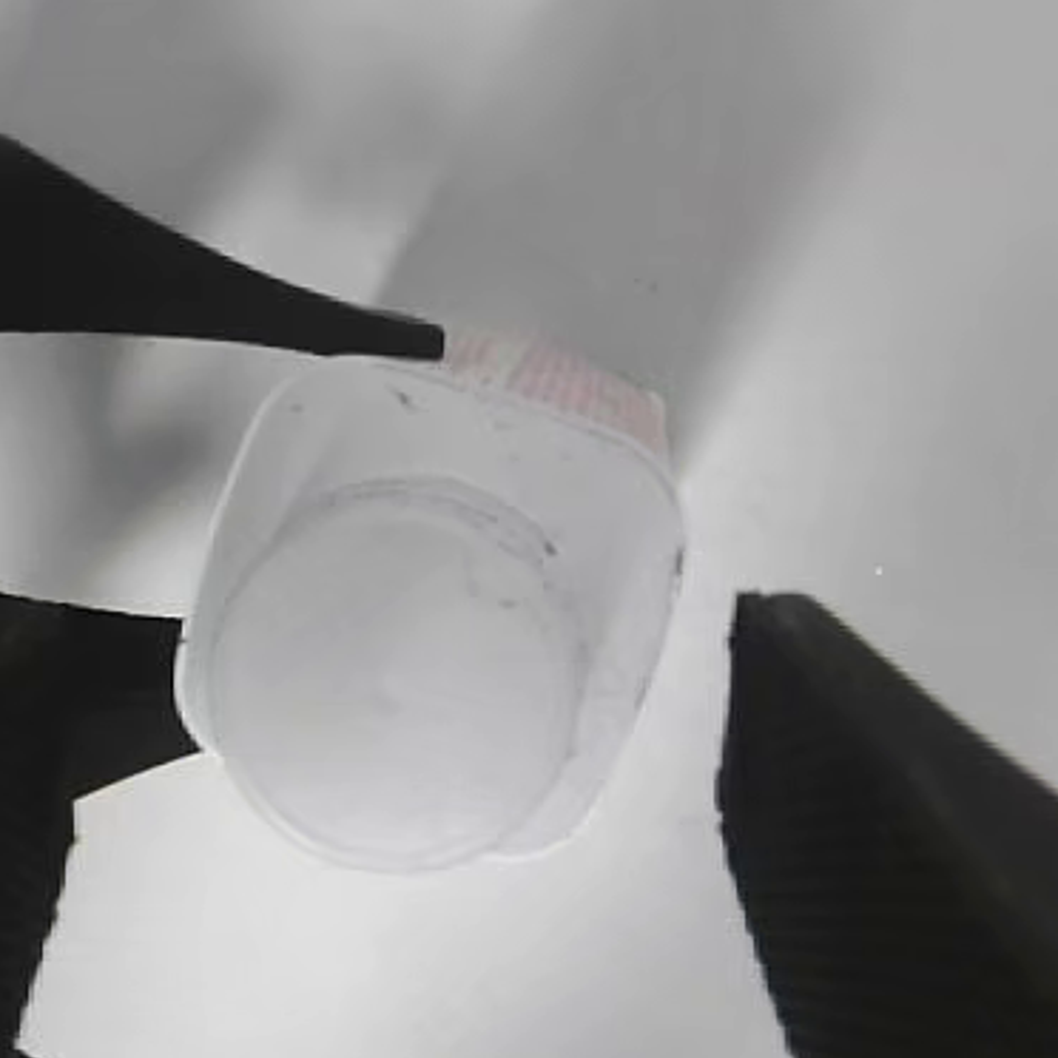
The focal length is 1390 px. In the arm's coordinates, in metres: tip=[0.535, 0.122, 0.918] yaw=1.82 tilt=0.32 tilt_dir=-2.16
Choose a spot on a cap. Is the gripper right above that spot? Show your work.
Cap: at (393, 675)
Going straight down, the gripper lands at: (448, 604)
Error right in the image ≈ -0.005 m
Error up in the image ≈ -0.008 m
Image right, in the arm's axes = (cos(yaw), sin(yaw)) = (cos(1.82), sin(1.82)) = (-0.247, 0.969)
Image up, in the arm's axes = (-sin(yaw), cos(yaw)) = (-0.969, -0.247)
Move = error right × image right + error up × image up = -0.005 × (-0.247, 0.969) + (-0.008) × (-0.969, -0.247) = (0.009, -0.003) m
Target = tip + move = (0.535, 0.122) + (0.009, -0.003) = (0.544, 0.119) m
Distance to move = √(0.009² + (-0.003)²) = 0.009 m
Lined up (within 0.02 m)? 0.009 < 0.02, so yes
